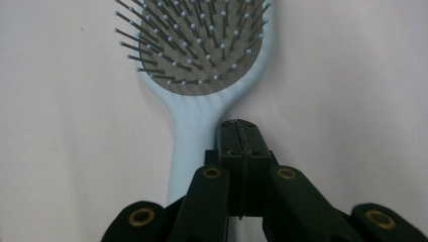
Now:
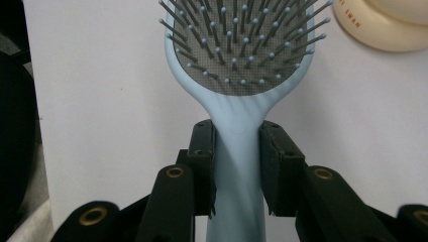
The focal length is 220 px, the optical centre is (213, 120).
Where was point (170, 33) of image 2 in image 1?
moved
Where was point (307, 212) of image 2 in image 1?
on the gripper
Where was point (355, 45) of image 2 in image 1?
out of view
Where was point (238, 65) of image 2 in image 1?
moved
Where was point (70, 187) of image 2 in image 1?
[20, 163]
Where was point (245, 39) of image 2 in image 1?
moved
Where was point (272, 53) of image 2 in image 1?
moved
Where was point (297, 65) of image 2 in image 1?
moved
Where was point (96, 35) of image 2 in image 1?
out of view
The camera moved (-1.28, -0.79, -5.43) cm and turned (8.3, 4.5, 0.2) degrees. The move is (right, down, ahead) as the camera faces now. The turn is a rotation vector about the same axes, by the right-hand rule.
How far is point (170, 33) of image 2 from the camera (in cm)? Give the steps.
In image 1: it moved, so can't triangulate
Estimated depth ≈ 9.1 cm
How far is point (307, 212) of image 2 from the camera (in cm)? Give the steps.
In image 1: it moves with the camera, so can't triangulate
Estimated depth ≈ 6.5 cm
